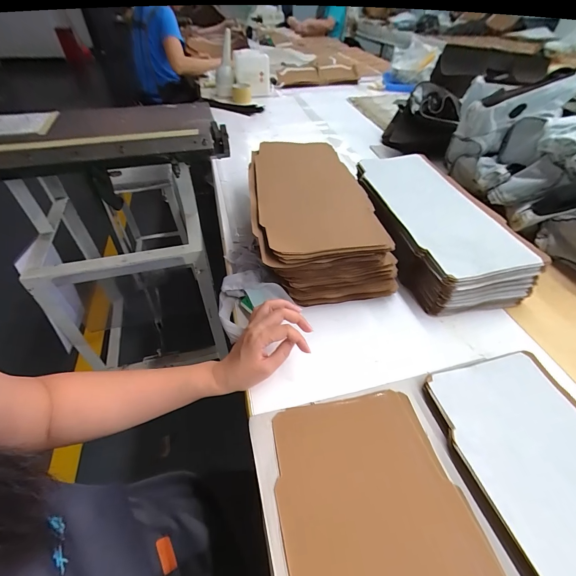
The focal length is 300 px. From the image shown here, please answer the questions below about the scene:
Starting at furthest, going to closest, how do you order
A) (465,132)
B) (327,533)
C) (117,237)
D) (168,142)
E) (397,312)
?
(117,237)
(465,132)
(168,142)
(397,312)
(327,533)

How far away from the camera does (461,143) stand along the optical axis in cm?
78.8

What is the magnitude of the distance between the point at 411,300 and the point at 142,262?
2.053 feet

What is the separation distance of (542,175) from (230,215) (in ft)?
2.205

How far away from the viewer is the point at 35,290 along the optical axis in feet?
2.329

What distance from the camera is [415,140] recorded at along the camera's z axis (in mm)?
983

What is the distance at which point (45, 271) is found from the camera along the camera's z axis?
0.705 metres

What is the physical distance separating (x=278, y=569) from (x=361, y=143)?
1098mm

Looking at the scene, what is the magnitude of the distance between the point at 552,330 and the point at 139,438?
1.129 metres

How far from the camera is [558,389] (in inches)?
16.01

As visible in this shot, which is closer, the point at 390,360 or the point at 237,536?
the point at 237,536

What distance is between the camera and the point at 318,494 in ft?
1.109

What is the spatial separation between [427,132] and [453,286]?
728 mm

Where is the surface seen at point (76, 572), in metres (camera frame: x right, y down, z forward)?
(-0.149, 0.201, 0.212)

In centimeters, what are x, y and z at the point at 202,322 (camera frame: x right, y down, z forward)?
(-29.3, 11.7, 102.4)

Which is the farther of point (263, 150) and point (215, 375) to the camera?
point (263, 150)

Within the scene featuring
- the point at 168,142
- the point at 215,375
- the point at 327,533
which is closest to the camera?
the point at 327,533

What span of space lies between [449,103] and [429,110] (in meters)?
0.077

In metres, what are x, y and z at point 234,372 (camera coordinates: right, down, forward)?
(-0.069, 0.110, 0.390)

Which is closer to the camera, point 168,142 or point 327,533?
point 327,533

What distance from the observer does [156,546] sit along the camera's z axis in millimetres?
351

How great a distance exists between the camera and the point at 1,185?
2.258ft

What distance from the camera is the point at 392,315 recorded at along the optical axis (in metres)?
0.535
